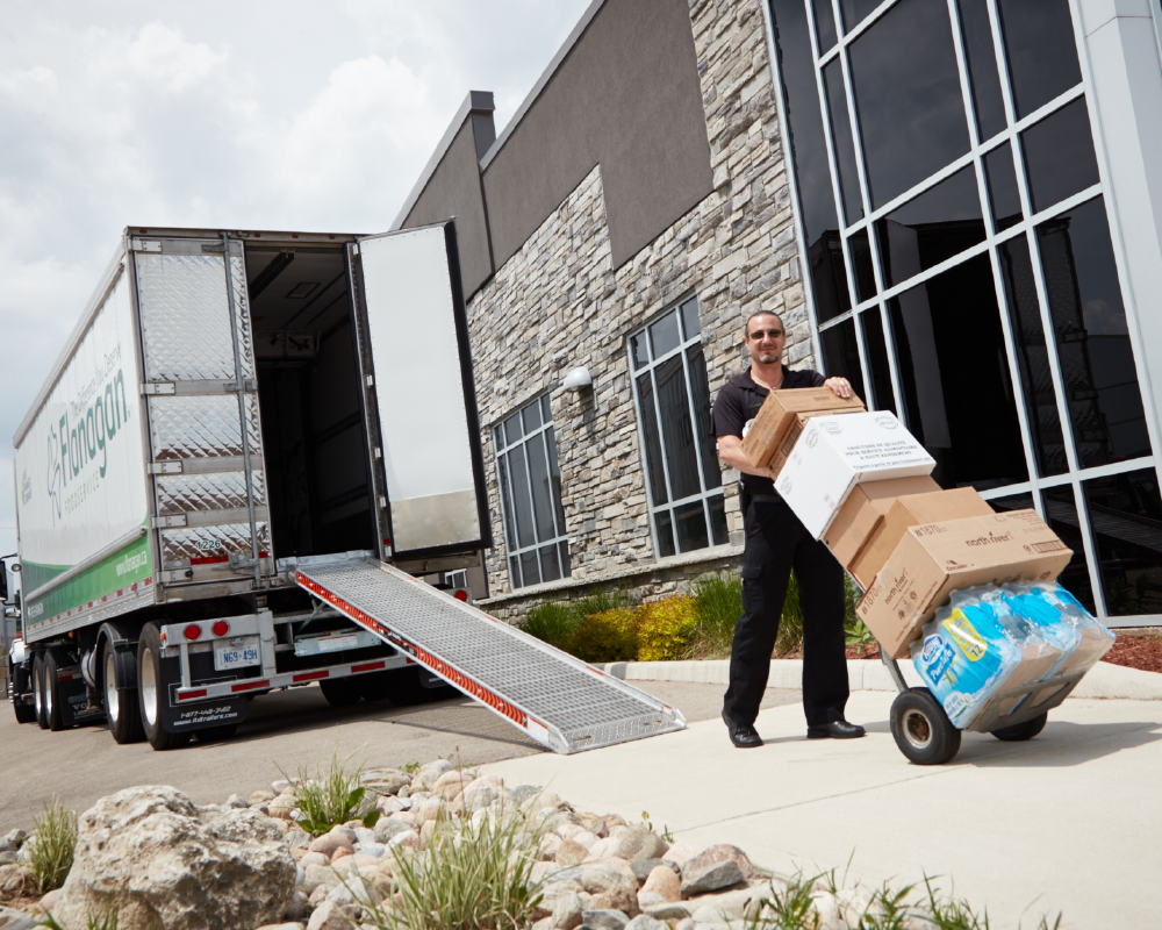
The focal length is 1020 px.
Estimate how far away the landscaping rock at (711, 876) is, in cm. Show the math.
Edge pixels: (680, 890), (741, 871)
Actual span ≈ 16.9 cm
Span in pixels = sqrt((741 - 680)^2 + (890 - 871)^2) = 64 px
Depth = focal length * actual span / span in pixels = 1020 * 16.9 / 64 = 269.3 cm
